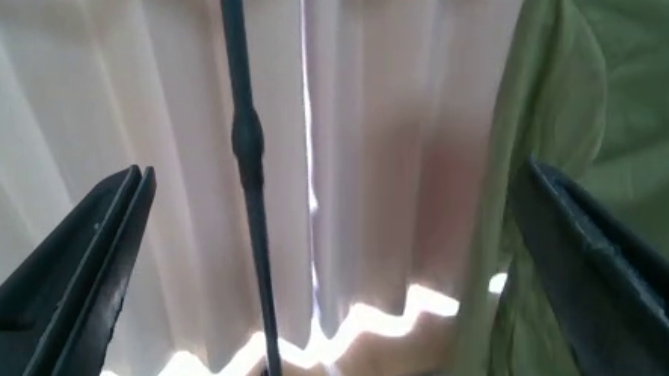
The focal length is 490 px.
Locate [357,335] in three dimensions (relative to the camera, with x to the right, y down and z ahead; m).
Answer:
(0.053, 0.360, 1.186)

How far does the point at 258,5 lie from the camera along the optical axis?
609 mm

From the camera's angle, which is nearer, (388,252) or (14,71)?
(14,71)

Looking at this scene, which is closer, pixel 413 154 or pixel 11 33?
pixel 11 33

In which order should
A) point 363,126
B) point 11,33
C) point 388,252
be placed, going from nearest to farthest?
point 11,33 → point 363,126 → point 388,252

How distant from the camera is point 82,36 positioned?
57.4cm

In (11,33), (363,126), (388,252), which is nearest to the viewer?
(11,33)

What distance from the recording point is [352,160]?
2.686ft

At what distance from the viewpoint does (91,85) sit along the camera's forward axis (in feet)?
2.009

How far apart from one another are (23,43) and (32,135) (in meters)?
0.129

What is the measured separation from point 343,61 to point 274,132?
0.475 ft

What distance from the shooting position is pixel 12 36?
547 mm

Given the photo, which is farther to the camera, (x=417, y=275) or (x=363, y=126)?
(x=417, y=275)

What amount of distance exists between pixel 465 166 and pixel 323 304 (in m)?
0.401

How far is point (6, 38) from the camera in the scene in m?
0.546

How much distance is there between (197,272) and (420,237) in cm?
44.9

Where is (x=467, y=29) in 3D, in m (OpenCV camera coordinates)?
(0.193, -0.233, 0.742)

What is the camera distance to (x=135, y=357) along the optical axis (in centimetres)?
98.5

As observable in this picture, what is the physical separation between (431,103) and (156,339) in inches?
27.98

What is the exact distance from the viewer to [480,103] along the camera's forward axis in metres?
0.836

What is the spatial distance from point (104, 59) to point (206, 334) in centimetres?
61.7

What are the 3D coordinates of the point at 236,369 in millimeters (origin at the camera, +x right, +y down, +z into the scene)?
(-230, 423, 1113)

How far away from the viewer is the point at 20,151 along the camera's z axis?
63.2 centimetres
